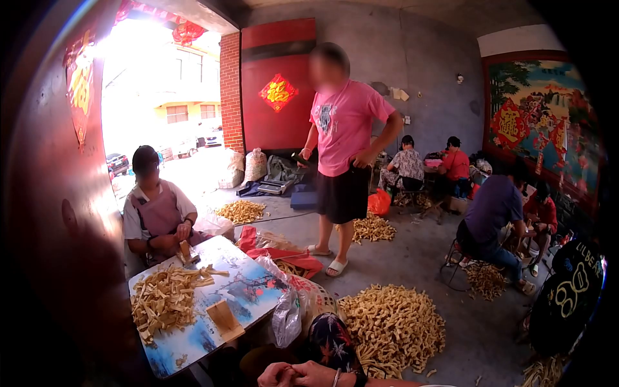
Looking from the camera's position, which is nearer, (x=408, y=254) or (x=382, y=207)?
(x=408, y=254)

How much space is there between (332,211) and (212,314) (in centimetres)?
82.6

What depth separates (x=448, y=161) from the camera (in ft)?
6.117

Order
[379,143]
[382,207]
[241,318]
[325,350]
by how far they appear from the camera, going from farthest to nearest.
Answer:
[382,207] > [379,143] > [241,318] > [325,350]

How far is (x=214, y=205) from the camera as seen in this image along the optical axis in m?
2.250

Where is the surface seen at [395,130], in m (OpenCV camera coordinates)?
(0.419, -0.386, 0.841)

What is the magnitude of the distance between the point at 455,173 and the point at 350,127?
5.462 feet

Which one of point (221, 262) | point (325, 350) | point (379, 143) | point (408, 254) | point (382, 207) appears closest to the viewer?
point (325, 350)

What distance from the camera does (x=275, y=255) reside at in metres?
1.196

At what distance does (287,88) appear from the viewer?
8.069 ft

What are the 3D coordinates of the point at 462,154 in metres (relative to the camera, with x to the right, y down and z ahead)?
(1.761, -0.647, 1.714)

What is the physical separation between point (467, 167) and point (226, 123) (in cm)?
343.5

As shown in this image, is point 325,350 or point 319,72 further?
point 319,72

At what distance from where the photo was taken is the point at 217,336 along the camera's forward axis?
1.535 ft

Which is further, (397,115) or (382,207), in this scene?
(382,207)

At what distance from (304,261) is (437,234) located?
1344 millimetres

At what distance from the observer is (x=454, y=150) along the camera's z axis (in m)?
1.774

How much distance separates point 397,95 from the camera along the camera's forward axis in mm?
2375

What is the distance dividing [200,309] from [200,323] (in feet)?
0.197

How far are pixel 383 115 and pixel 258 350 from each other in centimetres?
119.3

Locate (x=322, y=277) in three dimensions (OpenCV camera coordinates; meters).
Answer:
(0.090, 0.457, 1.310)

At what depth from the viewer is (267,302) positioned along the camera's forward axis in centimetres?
60.9

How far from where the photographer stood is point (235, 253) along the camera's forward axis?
85.2 cm
